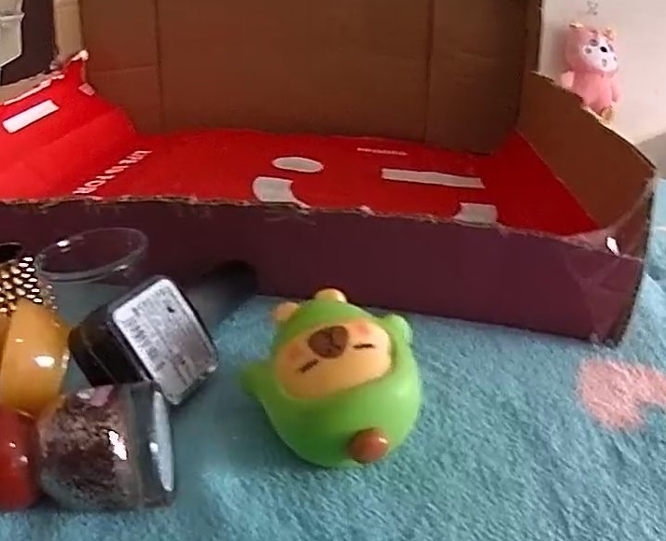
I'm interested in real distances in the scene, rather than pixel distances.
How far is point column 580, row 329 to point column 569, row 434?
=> Best guess: 6.1 centimeters.
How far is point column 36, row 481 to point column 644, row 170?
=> Best guess: 21.2 centimeters.
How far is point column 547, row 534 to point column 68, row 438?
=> Best guess: 11.7 centimeters.
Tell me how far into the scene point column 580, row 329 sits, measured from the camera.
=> Roughly 20.8 centimeters.
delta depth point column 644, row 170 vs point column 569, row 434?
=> 2.4 centimeters, approximately.
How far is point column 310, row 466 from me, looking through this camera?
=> Roughly 14.2 centimeters.
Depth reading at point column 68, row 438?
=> 11.4 centimeters from the camera.
